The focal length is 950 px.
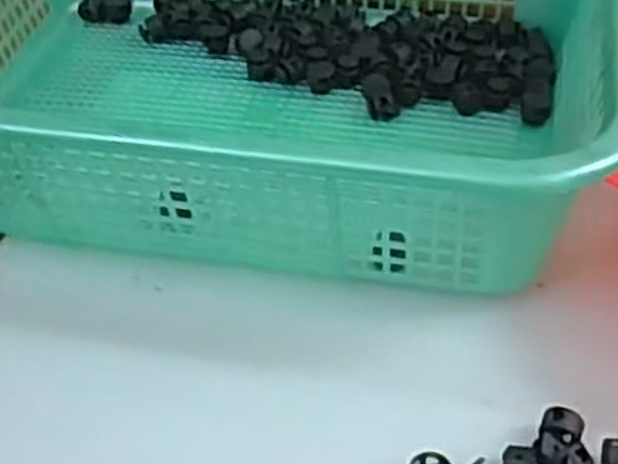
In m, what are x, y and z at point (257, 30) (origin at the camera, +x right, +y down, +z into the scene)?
(-0.032, -0.125, 0.590)

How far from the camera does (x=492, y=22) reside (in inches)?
23.27

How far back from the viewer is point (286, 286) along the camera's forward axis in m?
0.464

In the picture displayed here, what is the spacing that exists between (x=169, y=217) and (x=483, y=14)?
0.273 m

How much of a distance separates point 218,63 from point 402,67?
0.380 feet

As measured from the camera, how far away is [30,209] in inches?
17.83

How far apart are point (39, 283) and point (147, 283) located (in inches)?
1.95

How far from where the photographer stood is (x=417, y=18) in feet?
1.970

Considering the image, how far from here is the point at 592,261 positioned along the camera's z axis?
458 millimetres

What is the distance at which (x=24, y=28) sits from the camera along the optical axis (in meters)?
0.605

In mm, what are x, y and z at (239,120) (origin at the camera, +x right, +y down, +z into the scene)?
(-39, -64, 545)

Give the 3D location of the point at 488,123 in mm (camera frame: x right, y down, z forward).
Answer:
(102, -61, 532)

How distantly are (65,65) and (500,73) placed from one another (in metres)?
0.269

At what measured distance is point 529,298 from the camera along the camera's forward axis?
17.44 inches

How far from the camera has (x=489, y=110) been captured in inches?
21.14

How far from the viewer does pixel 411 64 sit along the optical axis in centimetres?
55.4
